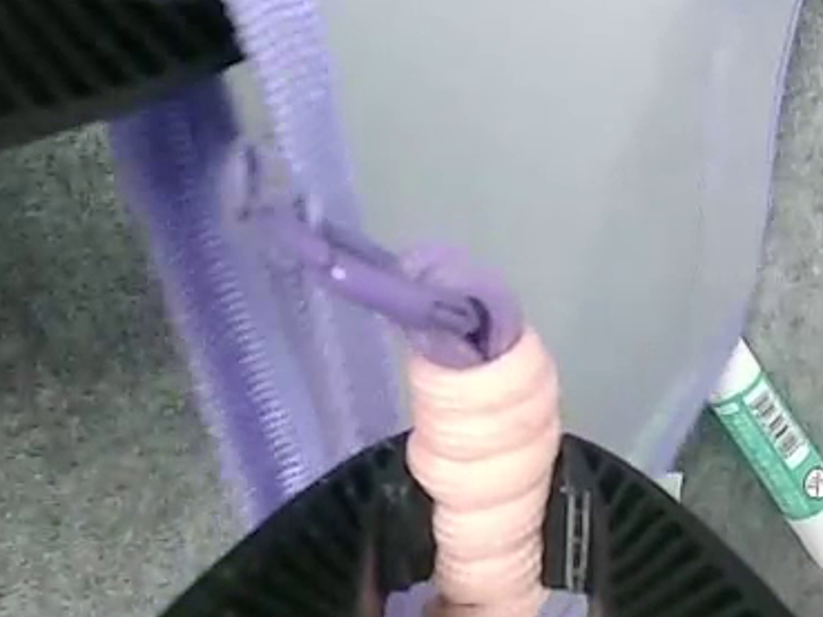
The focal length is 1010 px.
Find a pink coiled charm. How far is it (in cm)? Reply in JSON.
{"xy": [480, 413], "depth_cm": 11.7}
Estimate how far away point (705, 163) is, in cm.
33.9
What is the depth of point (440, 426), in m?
0.119
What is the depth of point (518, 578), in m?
0.124
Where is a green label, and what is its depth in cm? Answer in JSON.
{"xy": [788, 459], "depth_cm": 32.0}
